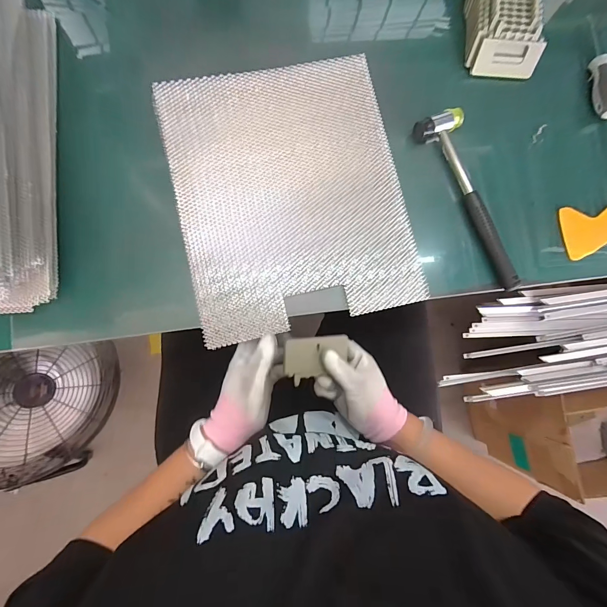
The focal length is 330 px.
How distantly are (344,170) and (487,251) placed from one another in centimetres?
21.3

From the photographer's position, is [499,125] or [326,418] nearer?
[326,418]

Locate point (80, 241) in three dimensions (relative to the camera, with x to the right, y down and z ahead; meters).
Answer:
(-0.474, -0.131, 0.711)

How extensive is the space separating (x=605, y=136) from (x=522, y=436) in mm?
645

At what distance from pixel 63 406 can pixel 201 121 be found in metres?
0.798

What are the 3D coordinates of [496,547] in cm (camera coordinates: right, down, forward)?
(13.4, 17.0, 23.2)

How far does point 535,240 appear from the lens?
28.33 inches

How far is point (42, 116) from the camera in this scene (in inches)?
14.86

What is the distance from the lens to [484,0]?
16.83 inches

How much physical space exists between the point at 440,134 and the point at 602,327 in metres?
0.487

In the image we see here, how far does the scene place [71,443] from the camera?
857 millimetres

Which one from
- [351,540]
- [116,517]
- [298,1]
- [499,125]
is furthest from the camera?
[499,125]

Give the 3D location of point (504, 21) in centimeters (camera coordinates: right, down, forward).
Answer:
(25.3, -35.6, 42.1)

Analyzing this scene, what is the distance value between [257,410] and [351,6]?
123.0cm

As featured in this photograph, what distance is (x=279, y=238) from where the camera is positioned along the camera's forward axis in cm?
40.8

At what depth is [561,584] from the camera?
0.709 ft

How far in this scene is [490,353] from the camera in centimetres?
64.6

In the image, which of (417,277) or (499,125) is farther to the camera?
(499,125)

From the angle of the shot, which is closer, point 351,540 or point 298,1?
point 351,540

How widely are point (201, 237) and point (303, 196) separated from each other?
0.442ft

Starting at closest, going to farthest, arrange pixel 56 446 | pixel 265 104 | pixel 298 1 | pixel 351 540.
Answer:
pixel 351 540 < pixel 265 104 < pixel 298 1 < pixel 56 446

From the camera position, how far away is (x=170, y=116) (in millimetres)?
406

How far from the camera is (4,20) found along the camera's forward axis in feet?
1.102
